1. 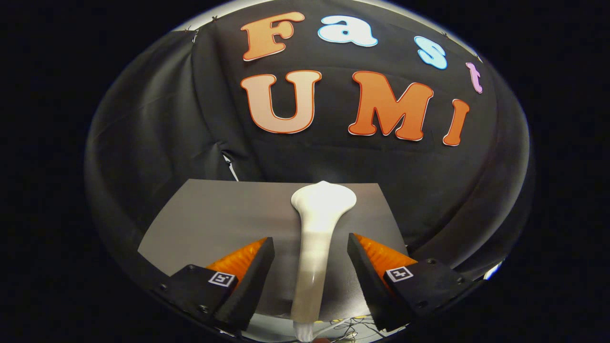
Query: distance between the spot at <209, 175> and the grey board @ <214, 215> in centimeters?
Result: 62.6
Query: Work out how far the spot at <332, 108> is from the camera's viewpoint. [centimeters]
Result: 57.2
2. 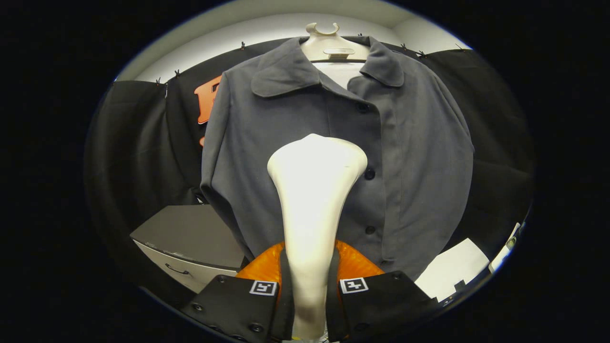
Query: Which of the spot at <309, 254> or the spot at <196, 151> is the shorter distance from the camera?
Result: spot at <309, 254>
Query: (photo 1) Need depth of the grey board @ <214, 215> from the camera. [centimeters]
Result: 26.7
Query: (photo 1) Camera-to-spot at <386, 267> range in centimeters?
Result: 8.0
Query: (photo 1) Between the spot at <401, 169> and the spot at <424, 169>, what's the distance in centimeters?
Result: 14.7
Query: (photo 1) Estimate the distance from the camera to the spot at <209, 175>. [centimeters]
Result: 76.1
